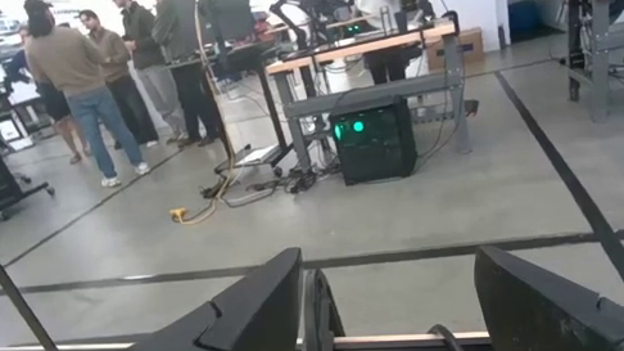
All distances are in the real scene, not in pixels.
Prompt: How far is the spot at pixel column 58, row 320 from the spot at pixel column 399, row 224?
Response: Just about 1.75 m.

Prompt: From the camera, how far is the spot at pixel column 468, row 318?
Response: About 1.39 m.

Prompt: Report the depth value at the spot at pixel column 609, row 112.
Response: Roughly 2.64 m.

